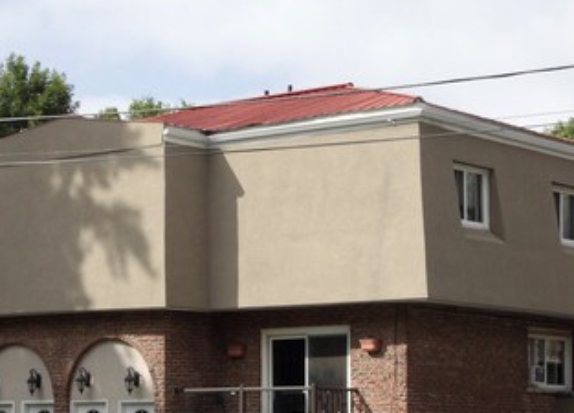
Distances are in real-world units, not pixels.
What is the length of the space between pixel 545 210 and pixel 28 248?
32.9 ft

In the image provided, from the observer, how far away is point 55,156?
33.6 meters

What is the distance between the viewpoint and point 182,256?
3208 cm

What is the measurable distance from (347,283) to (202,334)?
377 centimetres

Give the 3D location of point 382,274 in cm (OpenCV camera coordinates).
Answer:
(166, 118, 3037)

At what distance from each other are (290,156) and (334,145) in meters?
0.98

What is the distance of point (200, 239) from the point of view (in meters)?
32.5

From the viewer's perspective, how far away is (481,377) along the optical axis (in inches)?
1294

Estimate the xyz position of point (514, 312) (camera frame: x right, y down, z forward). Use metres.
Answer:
(4.36, 2.04, 33.57)

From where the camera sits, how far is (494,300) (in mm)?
31722

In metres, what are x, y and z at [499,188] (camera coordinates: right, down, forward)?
(3.94, -0.34, 32.48)

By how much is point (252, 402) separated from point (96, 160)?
5.43m

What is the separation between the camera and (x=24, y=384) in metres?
34.5

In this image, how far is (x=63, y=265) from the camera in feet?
109

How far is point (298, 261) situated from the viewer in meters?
31.3

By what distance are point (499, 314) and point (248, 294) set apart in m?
5.02

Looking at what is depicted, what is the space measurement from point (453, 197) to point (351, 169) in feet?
6.18

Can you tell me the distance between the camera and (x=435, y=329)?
31.6 m
